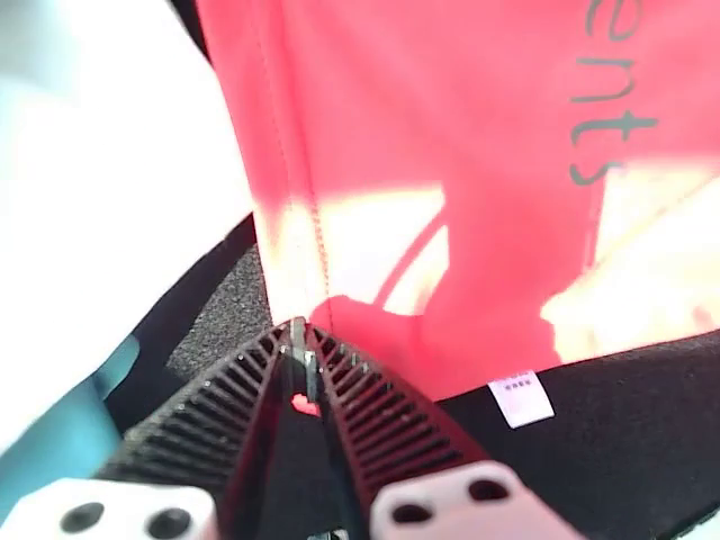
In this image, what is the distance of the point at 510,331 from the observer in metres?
0.164

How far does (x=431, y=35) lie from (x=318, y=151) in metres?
0.037

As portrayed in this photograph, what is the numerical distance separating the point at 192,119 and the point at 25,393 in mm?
75

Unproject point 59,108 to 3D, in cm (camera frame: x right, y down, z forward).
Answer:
(-6.6, -3.6, 11.8)

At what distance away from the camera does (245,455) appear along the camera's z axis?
8.8cm

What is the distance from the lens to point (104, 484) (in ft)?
0.248

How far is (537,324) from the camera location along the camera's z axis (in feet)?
0.539

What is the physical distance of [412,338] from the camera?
0.160 metres

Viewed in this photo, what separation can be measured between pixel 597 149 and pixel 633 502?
172 mm

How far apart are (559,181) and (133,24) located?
112 millimetres

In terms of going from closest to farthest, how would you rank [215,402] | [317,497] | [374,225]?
1. [215,402]
2. [374,225]
3. [317,497]

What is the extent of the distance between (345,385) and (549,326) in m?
0.088

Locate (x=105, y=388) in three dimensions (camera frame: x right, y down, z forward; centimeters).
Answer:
(-7.2, 3.7, 15.3)

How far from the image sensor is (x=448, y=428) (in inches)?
3.59

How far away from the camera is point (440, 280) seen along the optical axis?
152mm

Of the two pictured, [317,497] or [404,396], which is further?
[317,497]

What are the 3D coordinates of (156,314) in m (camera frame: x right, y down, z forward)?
(-0.058, 0.016, 0.157)

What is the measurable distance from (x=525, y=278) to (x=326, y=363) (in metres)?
0.075

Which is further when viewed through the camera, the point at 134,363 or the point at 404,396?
the point at 134,363

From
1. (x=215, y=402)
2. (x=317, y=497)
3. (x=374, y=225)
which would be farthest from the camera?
(x=317, y=497)

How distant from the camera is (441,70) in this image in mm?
122

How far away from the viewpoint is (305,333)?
12.6cm
